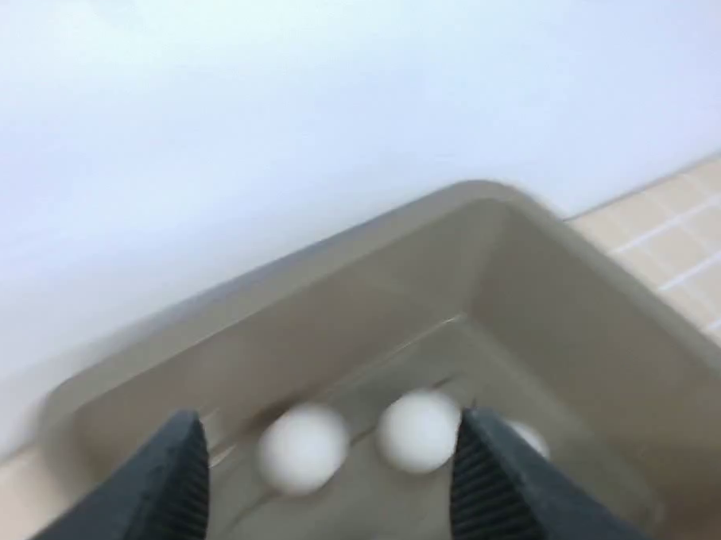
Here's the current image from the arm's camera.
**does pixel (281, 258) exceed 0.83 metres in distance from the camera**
no

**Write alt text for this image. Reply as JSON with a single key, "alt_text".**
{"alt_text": "Blurry view past two dark gripper fingers into a grey-brown bin with round white objects inside"}

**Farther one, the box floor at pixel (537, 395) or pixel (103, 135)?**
the box floor at pixel (537, 395)

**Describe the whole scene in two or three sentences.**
An open grey-brown bin with rounded corners fills much of the lower part of the view, and some round white objects lie inside it. Two dark gripper fingers reach in from the bottom edge. Behind the bin is a plain pale surface, with a beige area crossed by light lines at the right, and the whole image is out of focus.

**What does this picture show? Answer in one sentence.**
A blurry close view shows a grey-brown open bin holding a few round white objects, with two dark gripper fingers at the bottom edge.

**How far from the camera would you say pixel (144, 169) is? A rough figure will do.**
0.24 metres

